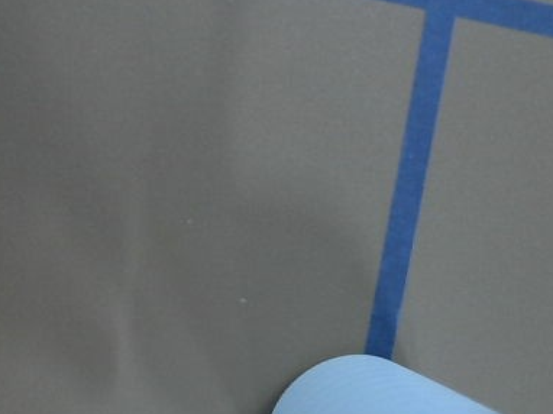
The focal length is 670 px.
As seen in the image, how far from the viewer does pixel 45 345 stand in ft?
0.653

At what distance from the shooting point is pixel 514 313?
231 millimetres

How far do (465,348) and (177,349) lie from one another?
0.097 meters

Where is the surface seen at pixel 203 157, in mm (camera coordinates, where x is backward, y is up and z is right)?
(-203, 15, -22)

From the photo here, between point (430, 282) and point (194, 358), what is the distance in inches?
3.19

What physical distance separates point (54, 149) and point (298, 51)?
78 mm

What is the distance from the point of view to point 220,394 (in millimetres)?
212

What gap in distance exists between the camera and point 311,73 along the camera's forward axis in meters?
0.208

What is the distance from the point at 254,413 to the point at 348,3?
0.434ft

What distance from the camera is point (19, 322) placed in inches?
7.75

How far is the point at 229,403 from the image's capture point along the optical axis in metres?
0.213

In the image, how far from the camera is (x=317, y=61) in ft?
0.681

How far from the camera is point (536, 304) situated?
9.15 inches

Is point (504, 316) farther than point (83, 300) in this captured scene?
Yes

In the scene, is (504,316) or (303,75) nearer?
(303,75)

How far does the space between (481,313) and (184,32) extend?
133mm

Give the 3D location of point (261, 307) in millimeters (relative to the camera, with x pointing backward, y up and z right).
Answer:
(-212, -32, -5)

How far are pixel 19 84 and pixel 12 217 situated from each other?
0.038 m

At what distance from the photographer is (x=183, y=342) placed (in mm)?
208

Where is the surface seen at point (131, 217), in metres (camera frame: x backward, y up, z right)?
(-0.201, -0.003, -0.044)

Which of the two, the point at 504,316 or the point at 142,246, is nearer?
the point at 142,246
